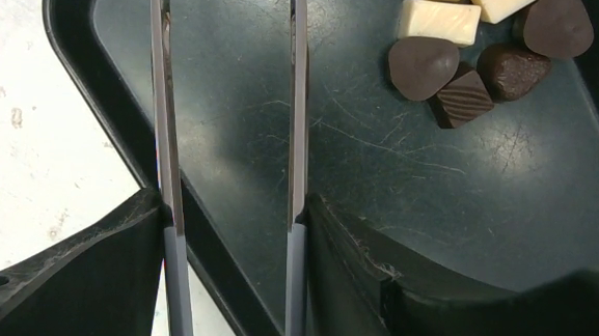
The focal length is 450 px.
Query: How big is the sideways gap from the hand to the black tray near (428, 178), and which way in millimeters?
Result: I'd say 106 mm to the right.
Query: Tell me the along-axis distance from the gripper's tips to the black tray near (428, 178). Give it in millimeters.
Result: Roughly 63 mm.
